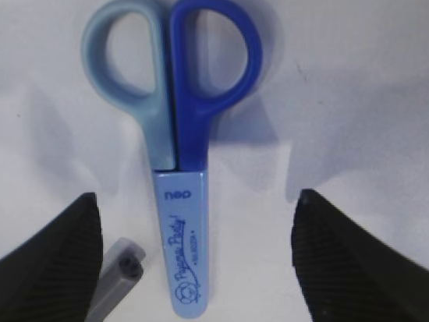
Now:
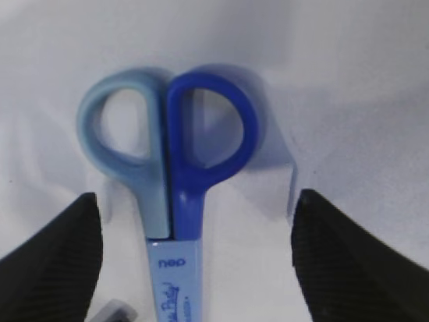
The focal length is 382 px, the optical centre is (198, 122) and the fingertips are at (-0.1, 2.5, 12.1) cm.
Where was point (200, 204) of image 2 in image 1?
[204, 134]
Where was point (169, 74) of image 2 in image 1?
out of view
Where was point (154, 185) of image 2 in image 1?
[158, 115]
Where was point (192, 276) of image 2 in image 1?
[198, 209]
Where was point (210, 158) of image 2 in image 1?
[215, 87]
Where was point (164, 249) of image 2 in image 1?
[170, 180]
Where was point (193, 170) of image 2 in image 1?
[198, 99]
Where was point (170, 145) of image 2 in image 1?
[174, 72]
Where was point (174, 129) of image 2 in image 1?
[178, 54]
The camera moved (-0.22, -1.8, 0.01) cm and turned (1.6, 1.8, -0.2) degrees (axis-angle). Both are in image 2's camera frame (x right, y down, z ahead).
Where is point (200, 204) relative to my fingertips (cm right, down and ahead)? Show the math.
In image 1: (204, 134)
Lens distortion: small
Without the rotation = (204, 134) rotated by (-1.6, -1.8, 0.2) degrees = (192, 145)
Parallax in y = 145 − 204 = -59 px
Pixels from centre = 145 − 122 = 23 px
Depth = (focal length × move down − pixels from centre × move ahead) / parallax = (382 × (-1.8) − 23 × 0.01) / (-59) = (-687.6 − 0.23) / (-59) = -687.83 / (-59) = 11.7 cm
Right of the camera = (x − centre x) × depth / focal length = (200 − 198) × 11.7 / 382 = 0.1 cm
Down from the camera = (y − centre y) × depth / focal length = (204 − 122) × 11.7 / 382 = 2.5 cm
From the fingertips = (right, down, depth) − fingertips = (0.1, 2.5, 11.7) − (-0.1, 2.5, 12.1) = (0.2, 0.0, -0.4) cm
Would the fingertips close on that exact spot? yes
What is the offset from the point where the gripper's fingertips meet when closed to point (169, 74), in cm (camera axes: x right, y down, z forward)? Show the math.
In image 1: out of view, so can't triangulate
Estimated depth ≈ 10.8 cm
Right of the camera = (x − centre x) × depth / focal length = (169 − 198) × 10.8 / 382 = -0.8 cm
Down from the camera = (y − centre y) × depth / focal length = (74 − 122) × 10.8 / 382 = -1.4 cm
From the fingertips = (right, down, depth) − fingertips = (-0.8, -1.4, 10.8) − (-0.1, 2.5, 12.1) = (-0.7, -3.9, -1.3) cm
Would the fingertips close on that exact spot? no
